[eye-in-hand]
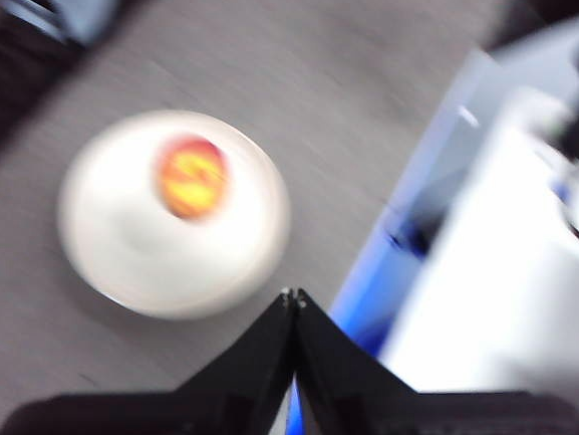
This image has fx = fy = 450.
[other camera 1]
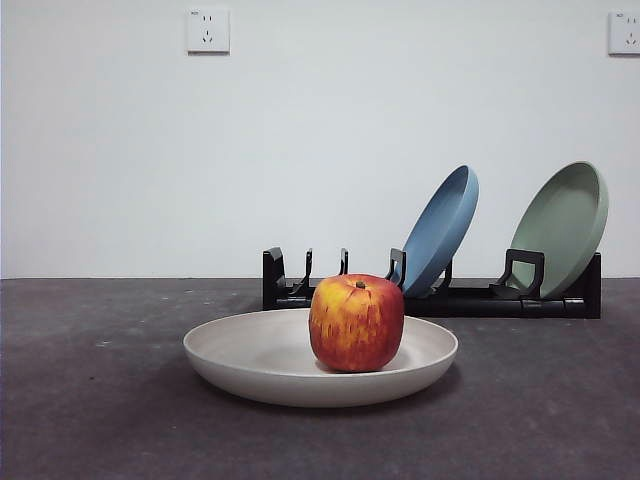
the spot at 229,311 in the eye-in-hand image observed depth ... 0.423 meters
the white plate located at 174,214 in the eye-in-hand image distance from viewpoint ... 0.455 meters
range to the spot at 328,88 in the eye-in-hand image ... 0.524 meters
